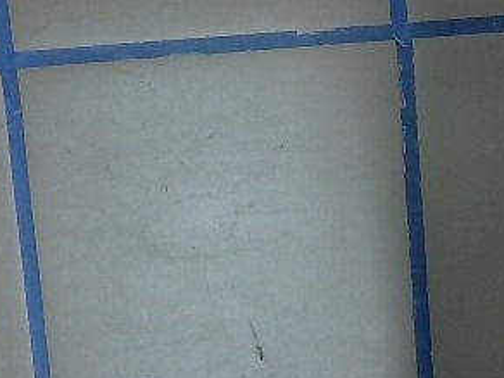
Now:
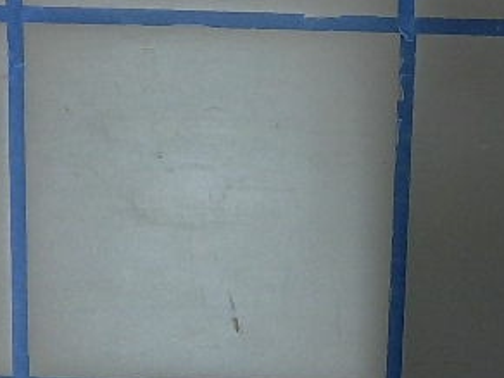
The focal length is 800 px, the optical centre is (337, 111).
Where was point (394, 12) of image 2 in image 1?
[387, 20]
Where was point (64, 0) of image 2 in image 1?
[56, 42]
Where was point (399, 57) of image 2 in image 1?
[397, 65]
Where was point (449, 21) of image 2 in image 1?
[444, 23]
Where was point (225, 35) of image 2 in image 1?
[219, 60]
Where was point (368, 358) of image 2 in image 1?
[397, 374]
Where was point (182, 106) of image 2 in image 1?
[183, 136]
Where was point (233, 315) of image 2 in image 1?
[256, 343]
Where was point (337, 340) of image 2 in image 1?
[364, 359]
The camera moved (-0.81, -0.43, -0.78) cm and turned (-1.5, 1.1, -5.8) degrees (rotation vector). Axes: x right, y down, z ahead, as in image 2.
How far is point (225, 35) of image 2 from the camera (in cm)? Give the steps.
Match in image 1: (219, 60)
Lens distortion: small
With the camera's turn undone = (219, 60) rotated by (1.5, -1.1, 5.8) degrees = (210, 26)
Parallax in x = 210 − 225 = -15 px
Pixels from centre = 210 − 337 = -127 px
Depth = (focal length × move right − pixels from centre × move ahead) ÷ parallax = (800 × (-0.81) − (-127) × (-0.78)) ÷ (-15) = (-648 − 99.06) ÷ (-15) = -747.06 ÷ (-15) = 49.8 cm
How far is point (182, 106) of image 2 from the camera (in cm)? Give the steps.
Match in image 1: (183, 136)
Lens distortion: small
With the camera's turn undone = (183, 136) rotated by (1.5, -1.1, 5.8) degrees = (166, 99)
Parallax in x = 166 − 182 = -16 px
Pixels from centre = 166 − 337 = -171 px
Depth = (focal length × move right − pixels from centre × move ahead) ÷ parallax = (800 × (-0.81) − (-171) × (-0.78)) ÷ (-16) = (-648 − 133.38) ÷ (-16) = -781.38 ÷ (-16) = 48.8 cm
